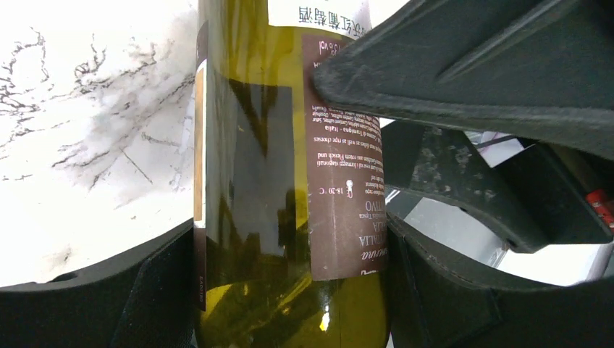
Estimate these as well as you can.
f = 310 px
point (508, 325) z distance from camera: 2.1 in.
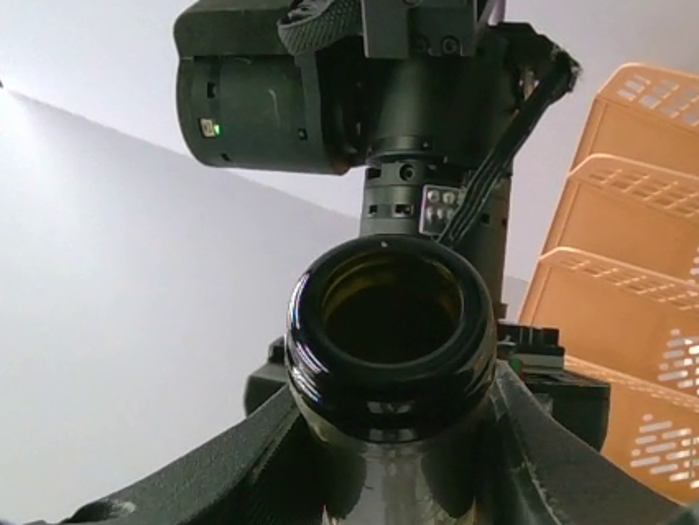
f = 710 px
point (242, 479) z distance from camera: 3.4 in.
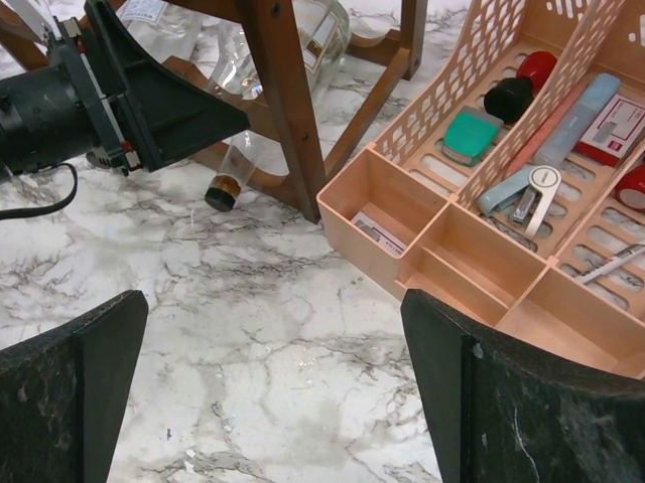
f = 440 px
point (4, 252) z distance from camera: 18.4 in.
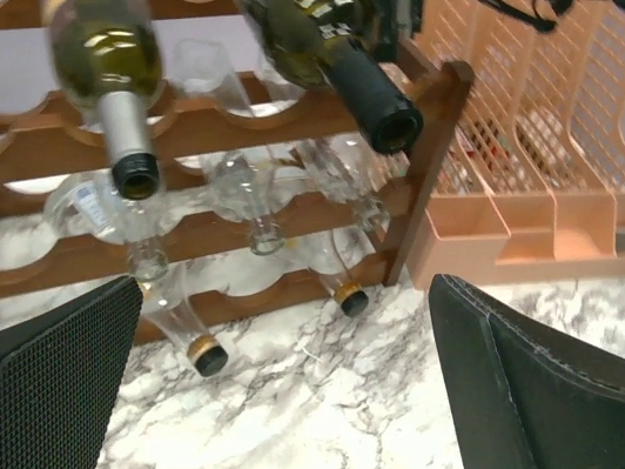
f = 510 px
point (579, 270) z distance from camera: 23.9 in.
